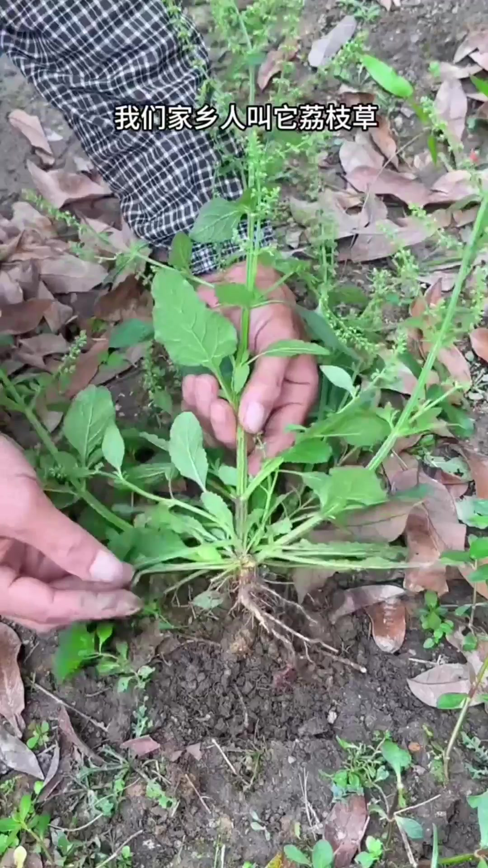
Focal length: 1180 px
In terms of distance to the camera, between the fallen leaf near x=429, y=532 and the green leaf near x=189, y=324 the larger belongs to the fallen leaf.
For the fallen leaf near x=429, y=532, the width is 0.04 m.
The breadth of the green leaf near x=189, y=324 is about 0.03 m.
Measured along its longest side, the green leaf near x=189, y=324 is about 0.06 m.
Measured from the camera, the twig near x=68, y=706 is 0.76 m away.
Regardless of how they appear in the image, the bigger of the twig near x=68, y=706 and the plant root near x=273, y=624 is the plant root.
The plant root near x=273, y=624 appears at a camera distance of 0.75 m.
